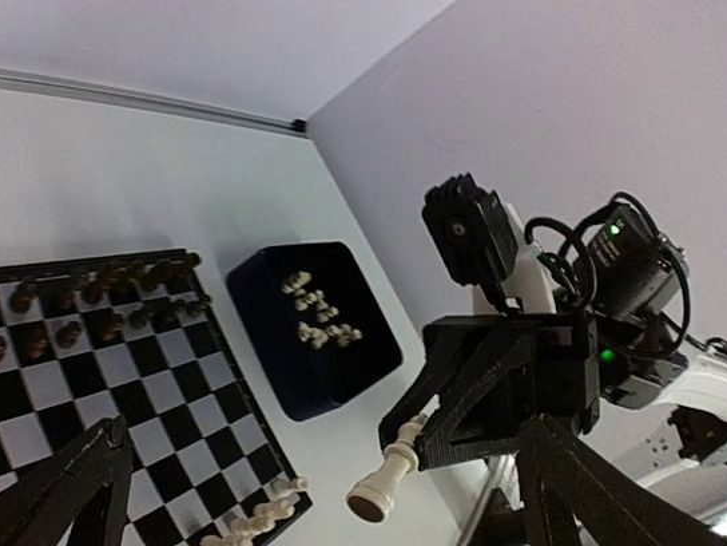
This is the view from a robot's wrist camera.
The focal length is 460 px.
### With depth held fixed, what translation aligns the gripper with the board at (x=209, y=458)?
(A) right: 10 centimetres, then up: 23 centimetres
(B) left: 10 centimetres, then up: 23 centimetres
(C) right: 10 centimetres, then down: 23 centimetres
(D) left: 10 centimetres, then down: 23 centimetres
D

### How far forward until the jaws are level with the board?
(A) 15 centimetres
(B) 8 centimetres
A

